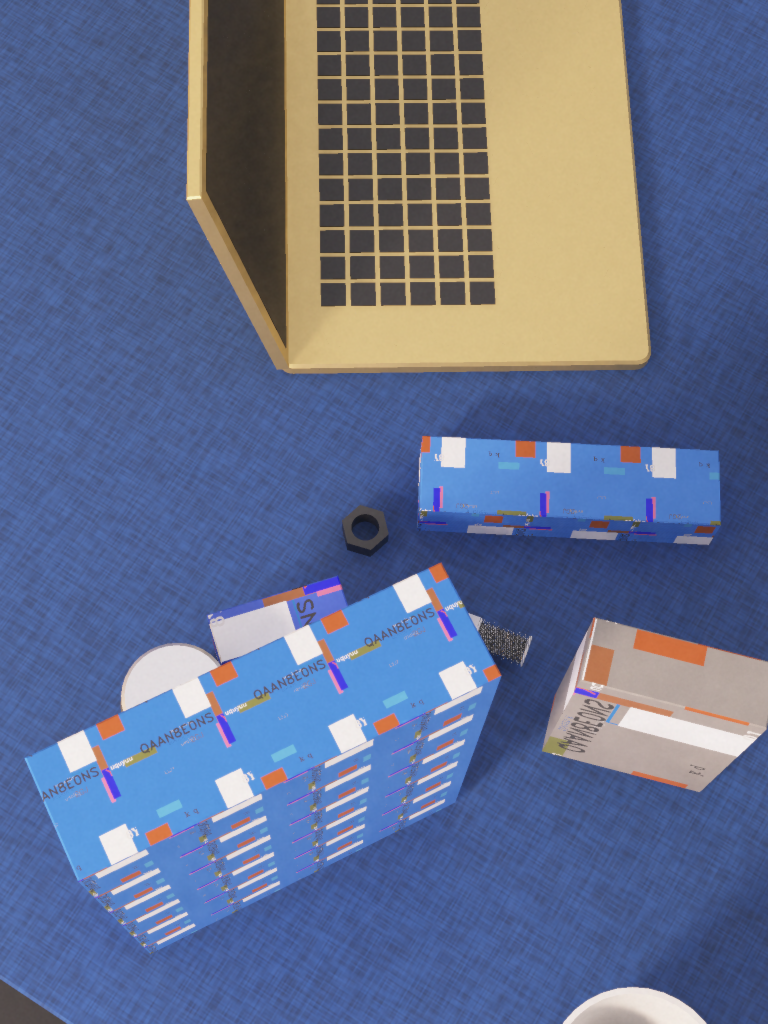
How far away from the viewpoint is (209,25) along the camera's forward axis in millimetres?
930

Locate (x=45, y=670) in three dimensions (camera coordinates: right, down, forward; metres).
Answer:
(-0.200, 0.094, 1.021)

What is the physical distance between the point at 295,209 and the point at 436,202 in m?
0.09

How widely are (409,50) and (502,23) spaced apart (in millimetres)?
68

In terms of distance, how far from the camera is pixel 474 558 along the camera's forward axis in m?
1.05

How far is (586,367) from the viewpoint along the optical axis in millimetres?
1091

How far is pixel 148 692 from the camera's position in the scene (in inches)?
35.42

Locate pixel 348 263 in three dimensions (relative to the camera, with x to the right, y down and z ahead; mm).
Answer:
(-23, -159, 1105)

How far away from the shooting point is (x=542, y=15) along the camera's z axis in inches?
46.20

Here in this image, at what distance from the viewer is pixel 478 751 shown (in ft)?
3.32

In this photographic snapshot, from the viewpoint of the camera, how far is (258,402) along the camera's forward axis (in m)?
1.08

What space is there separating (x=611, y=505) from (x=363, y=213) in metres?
0.26

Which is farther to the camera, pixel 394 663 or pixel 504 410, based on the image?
pixel 504 410

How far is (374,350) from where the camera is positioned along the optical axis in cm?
108.4

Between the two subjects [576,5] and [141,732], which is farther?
[576,5]

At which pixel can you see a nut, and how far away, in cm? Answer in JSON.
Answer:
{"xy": [365, 517], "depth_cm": 105.1}

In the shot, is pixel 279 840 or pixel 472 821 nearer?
pixel 279 840

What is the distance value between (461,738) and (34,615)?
33.0 centimetres
